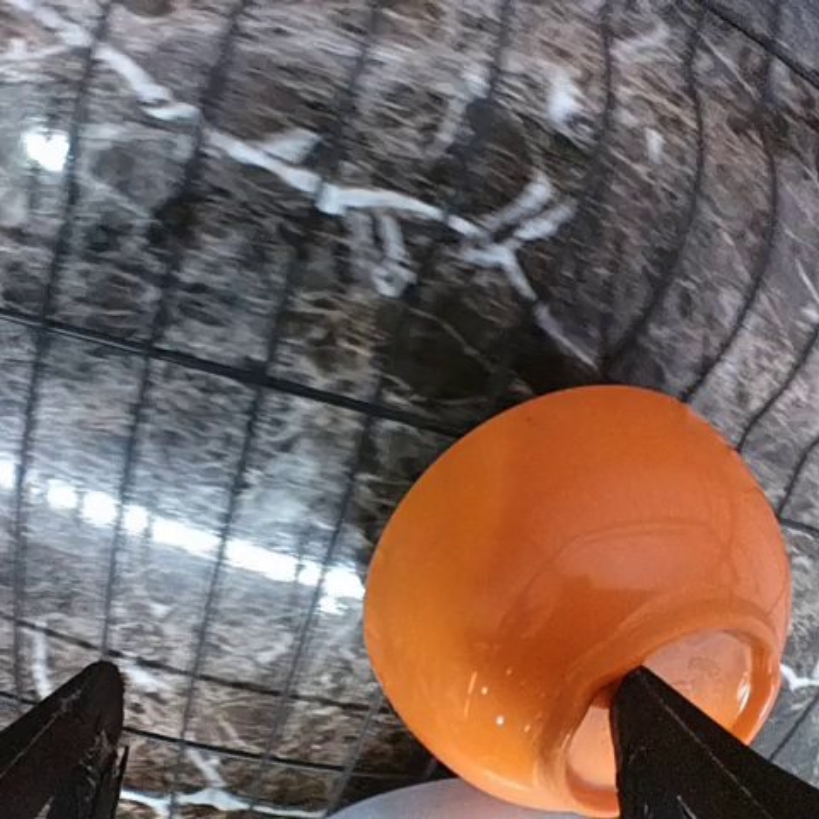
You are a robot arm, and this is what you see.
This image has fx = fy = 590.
The orange bowl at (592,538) within 30 mm of the fingers' ends?
A: Yes B: No
=> B
